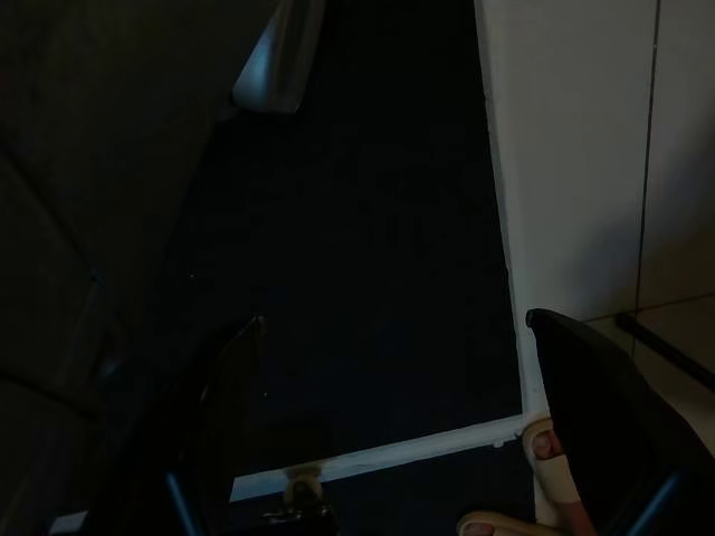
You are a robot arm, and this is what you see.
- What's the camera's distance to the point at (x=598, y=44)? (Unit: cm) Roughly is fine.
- 54 cm.
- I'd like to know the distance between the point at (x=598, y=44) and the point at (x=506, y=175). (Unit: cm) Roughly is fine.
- 18 cm.
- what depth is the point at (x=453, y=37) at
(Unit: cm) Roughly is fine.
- 52 cm.
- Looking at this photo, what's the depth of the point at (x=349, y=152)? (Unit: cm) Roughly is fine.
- 58 cm.
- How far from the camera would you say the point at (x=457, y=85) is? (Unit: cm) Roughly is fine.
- 55 cm.
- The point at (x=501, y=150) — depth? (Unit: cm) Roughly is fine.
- 58 cm.
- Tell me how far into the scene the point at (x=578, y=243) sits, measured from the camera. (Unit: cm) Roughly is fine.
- 65 cm.
